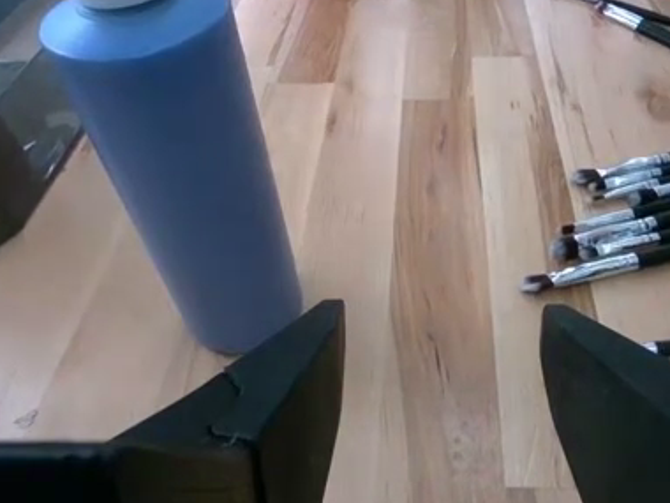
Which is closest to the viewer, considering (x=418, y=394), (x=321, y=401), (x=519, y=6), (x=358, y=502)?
(x=321, y=401)

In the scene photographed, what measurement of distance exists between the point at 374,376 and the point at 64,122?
0.795 feet

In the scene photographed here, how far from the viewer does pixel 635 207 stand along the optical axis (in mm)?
261

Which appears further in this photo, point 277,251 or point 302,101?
point 302,101

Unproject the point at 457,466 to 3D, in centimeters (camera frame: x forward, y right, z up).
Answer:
(19.9, 4.3, -7.6)

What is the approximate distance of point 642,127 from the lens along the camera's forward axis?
0.31m

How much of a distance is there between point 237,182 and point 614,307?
0.536ft

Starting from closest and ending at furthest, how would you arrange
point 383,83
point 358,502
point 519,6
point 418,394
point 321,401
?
point 321,401 < point 358,502 < point 418,394 < point 383,83 < point 519,6

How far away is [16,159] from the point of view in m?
0.30

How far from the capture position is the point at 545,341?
10.1 centimetres

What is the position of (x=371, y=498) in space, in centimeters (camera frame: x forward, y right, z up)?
(19.6, 1.3, -8.4)

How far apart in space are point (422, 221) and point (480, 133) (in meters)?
0.08

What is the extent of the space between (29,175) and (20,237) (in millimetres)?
34

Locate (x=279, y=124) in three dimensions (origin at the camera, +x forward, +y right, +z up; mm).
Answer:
(345, -32, 76)

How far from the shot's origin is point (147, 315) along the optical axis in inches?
10.28

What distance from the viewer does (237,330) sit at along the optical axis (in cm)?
22.9

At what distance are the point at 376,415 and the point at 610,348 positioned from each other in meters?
0.14

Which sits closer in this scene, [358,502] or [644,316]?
[358,502]

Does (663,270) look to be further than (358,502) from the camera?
Yes

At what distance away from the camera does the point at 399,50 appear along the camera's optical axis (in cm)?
38.7

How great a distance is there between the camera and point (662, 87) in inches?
12.95

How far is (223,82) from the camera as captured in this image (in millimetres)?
158

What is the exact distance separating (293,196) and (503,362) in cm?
13.9
